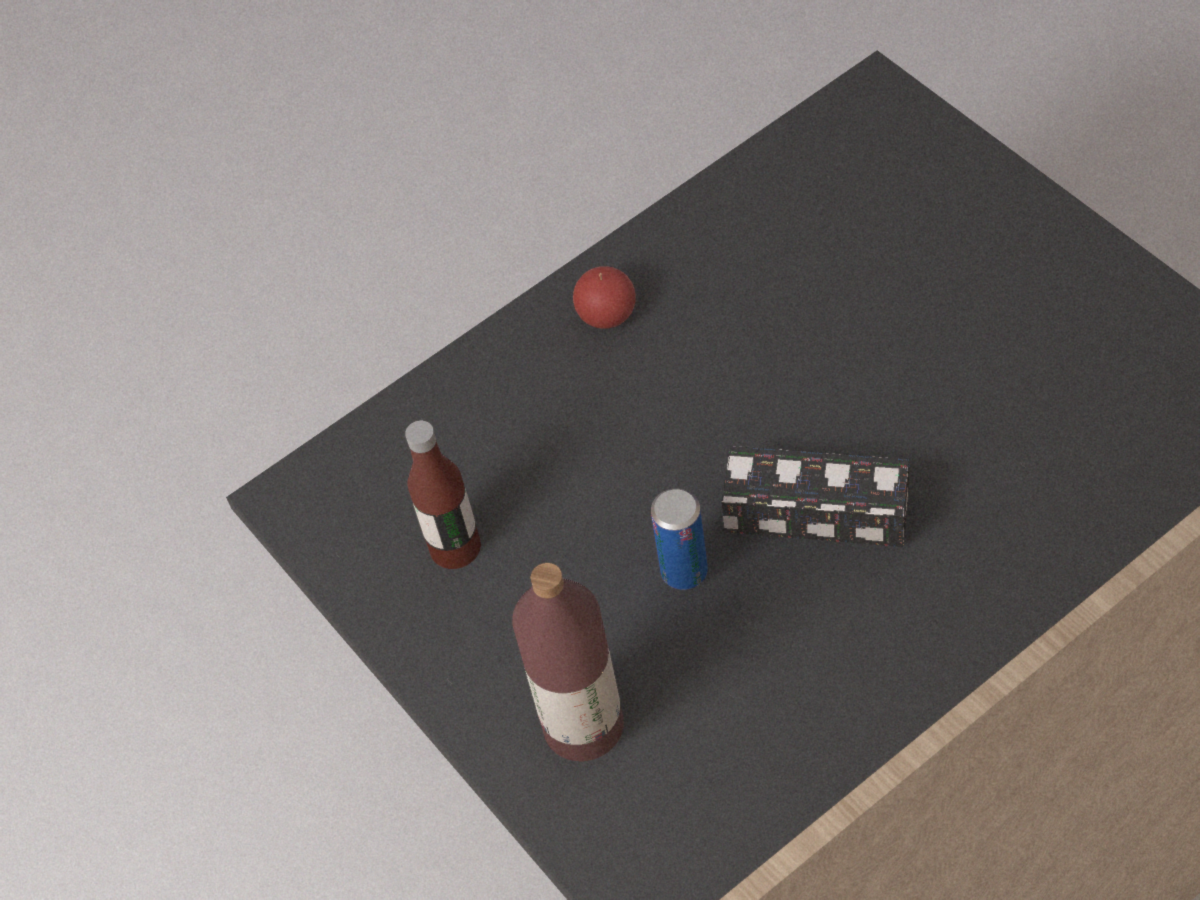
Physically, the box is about 0.20 m in length.
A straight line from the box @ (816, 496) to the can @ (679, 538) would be 0.17 m long.
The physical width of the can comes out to 0.05 m.
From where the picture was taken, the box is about 2.30 m away.
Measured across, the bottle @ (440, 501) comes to 0.06 m.
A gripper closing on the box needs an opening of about 0.10 m.
